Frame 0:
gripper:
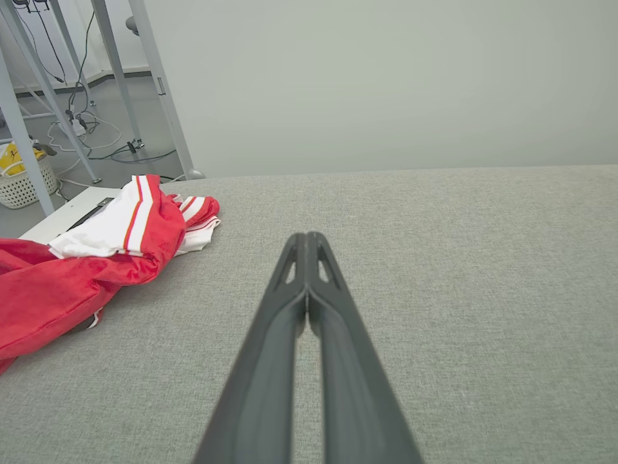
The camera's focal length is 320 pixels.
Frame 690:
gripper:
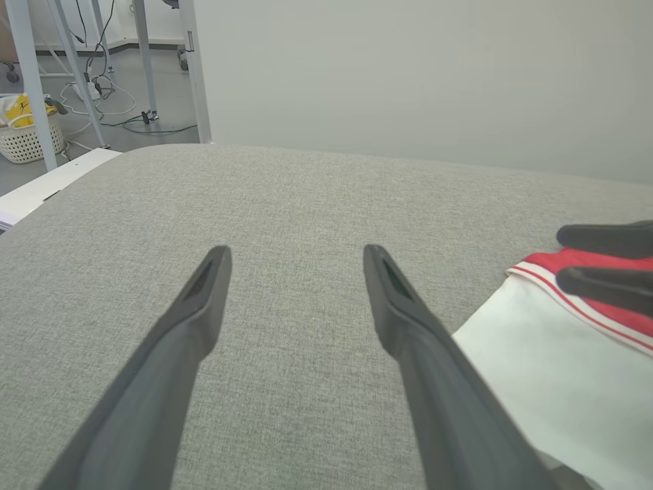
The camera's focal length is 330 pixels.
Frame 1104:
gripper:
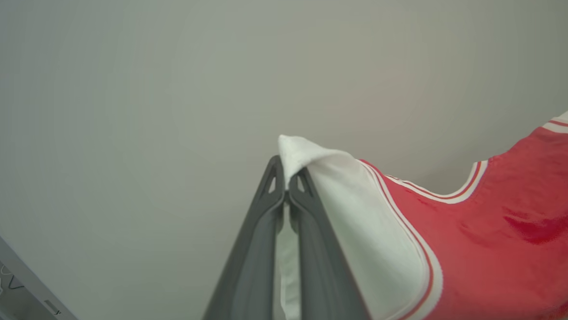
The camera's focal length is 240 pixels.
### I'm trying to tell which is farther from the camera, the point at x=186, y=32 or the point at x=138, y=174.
the point at x=138, y=174

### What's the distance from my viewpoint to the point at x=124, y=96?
28.4 cm

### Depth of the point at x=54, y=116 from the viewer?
27.6 cm

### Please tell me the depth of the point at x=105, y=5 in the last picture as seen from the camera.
24.2 cm

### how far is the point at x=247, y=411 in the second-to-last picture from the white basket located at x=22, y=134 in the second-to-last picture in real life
135.1 cm

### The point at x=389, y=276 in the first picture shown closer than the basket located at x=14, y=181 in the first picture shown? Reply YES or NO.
YES

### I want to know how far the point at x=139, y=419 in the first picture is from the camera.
20.8 cm

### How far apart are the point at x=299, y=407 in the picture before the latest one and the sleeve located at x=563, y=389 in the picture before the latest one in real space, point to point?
14.1 cm

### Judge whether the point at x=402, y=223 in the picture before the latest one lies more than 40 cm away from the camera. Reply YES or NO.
NO

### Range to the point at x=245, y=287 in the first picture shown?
28.5 cm

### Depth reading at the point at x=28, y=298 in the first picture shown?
23.8 cm

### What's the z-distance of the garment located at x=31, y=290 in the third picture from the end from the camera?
23.8 cm

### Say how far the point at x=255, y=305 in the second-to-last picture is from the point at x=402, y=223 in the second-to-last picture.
14.6 cm

